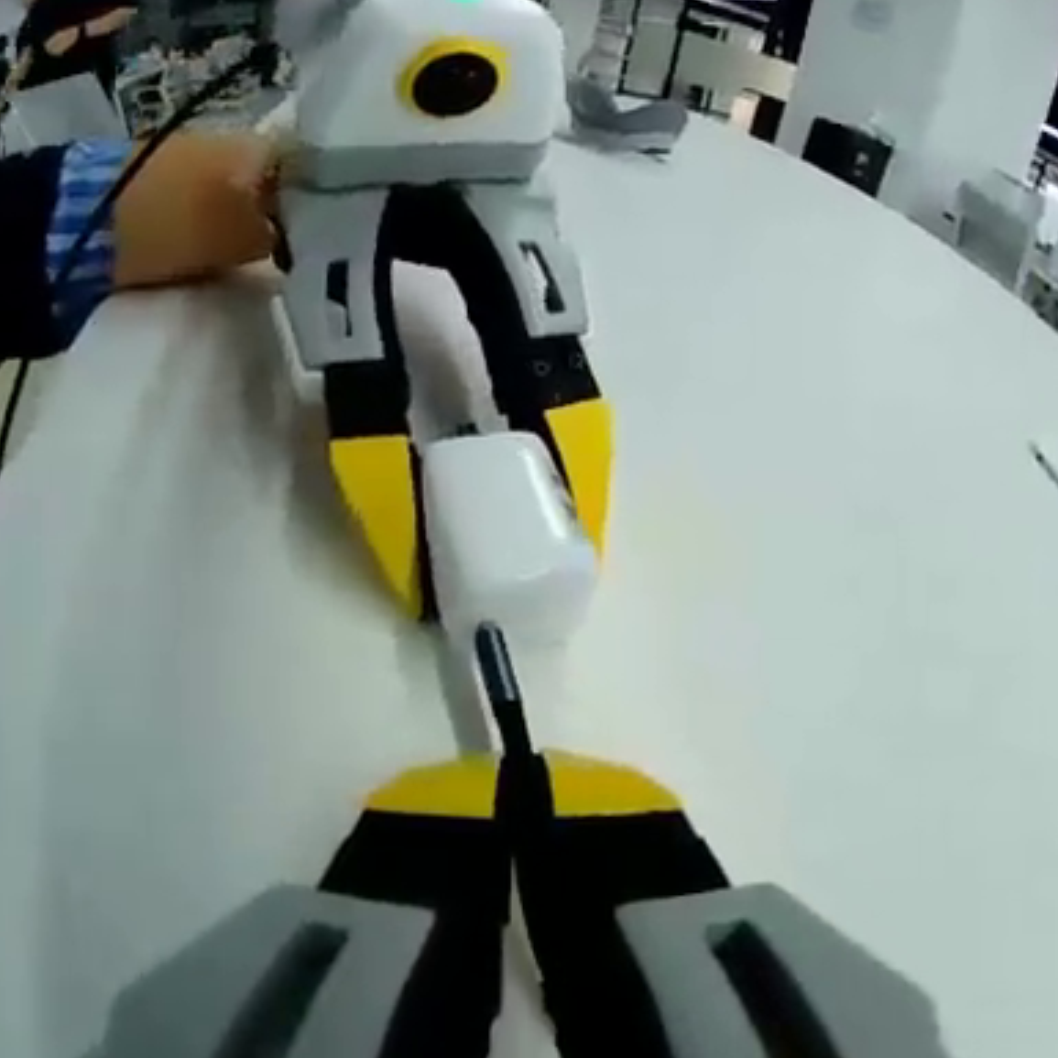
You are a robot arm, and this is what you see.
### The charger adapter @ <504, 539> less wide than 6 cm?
Yes

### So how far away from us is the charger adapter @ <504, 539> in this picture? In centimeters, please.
Approx. 13.2 cm

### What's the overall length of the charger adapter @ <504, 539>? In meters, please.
Approx. 0.053 m

